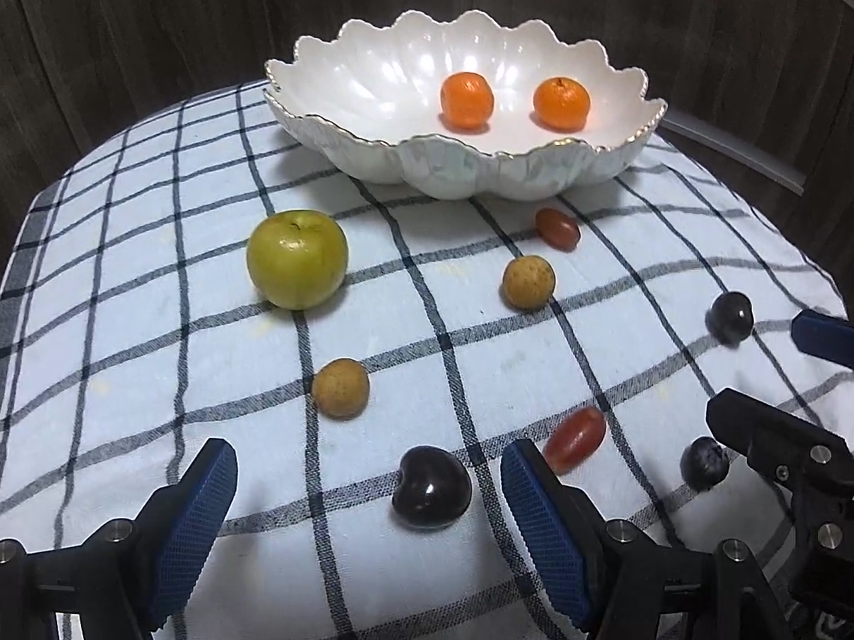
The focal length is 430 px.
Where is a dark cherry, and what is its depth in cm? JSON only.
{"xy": [434, 483], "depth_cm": 13.3}
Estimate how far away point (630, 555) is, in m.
0.063
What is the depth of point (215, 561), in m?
0.137
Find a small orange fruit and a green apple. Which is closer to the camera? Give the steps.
Small orange fruit: pixel (563, 101), depth: about 27.0 cm
Green apple: pixel (296, 251), depth: about 18.2 cm
Compare the depths: 18.2 < 27.0
Closer: green apple
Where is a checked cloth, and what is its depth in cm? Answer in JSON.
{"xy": [332, 635], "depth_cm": 11.9}
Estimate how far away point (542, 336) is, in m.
0.190
